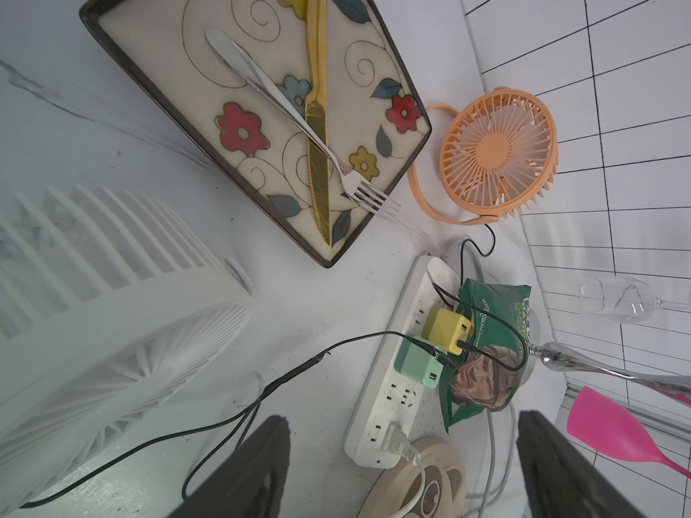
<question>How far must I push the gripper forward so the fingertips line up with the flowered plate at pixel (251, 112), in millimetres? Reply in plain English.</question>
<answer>Along the gripper's pointing direction, the flowered plate at pixel (251, 112) lies ahead of the fingertips by 181 mm.</answer>
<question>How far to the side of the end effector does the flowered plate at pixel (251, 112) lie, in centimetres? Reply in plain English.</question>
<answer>The left/right gap between the gripper fingers and the flowered plate at pixel (251, 112) measures 10.1 cm left.</answer>
